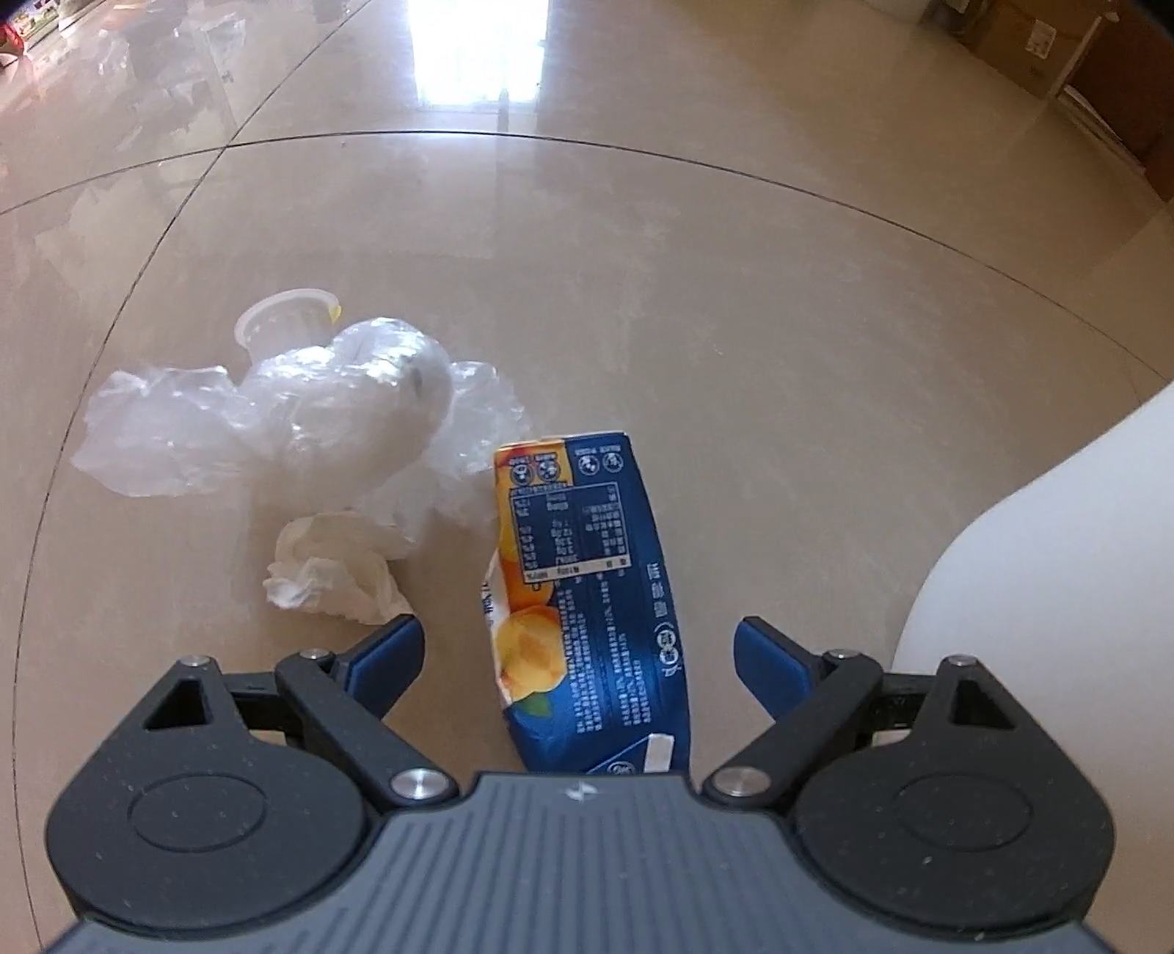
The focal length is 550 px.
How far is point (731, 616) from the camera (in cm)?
19.5
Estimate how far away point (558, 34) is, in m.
0.338
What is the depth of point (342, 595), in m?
0.152
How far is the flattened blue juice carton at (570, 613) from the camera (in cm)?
15.8
